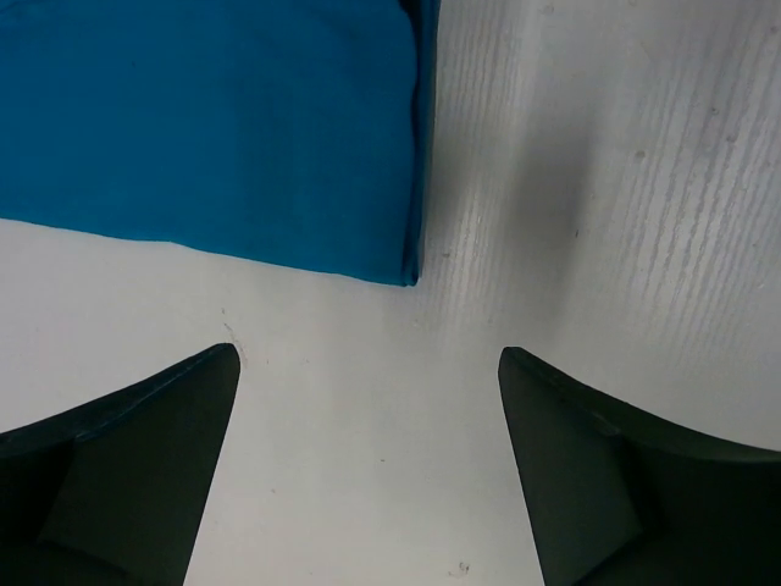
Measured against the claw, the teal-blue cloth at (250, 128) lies left.
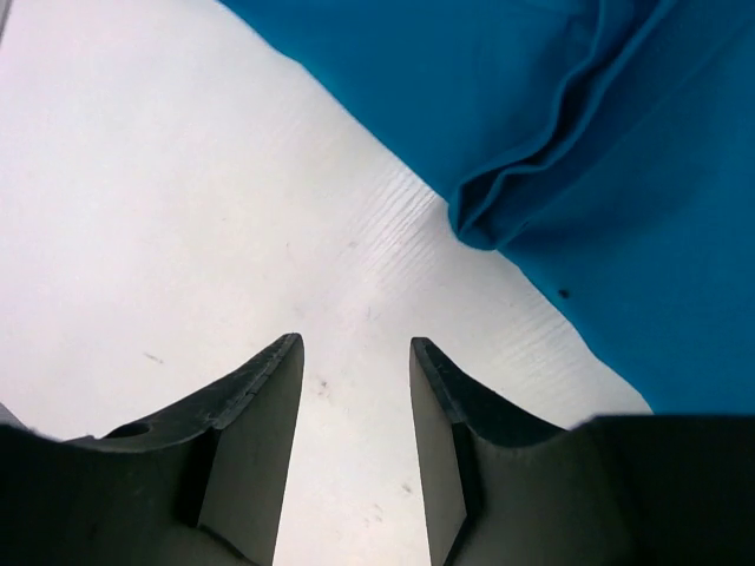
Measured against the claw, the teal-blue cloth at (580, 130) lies right.
